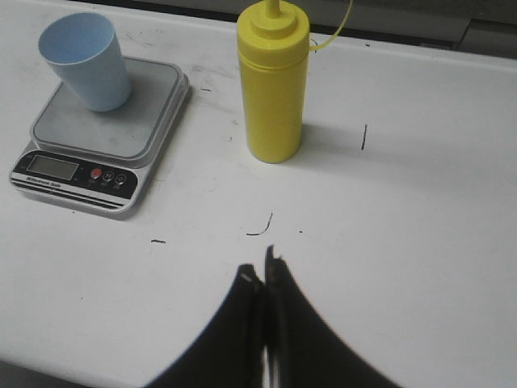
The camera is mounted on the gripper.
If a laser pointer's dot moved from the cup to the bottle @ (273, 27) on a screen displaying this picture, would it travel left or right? Right
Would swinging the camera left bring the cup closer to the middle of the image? Yes
